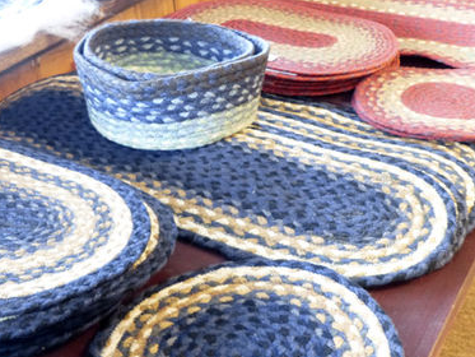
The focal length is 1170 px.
- Which object has the greater depth, the blue braided basket at column 171, row 80 or the red braided rug at column 447, row 105?
= red braided rug
- length the blue braided basket at column 171, row 80 please
Report lengths in metres.
= 0.31
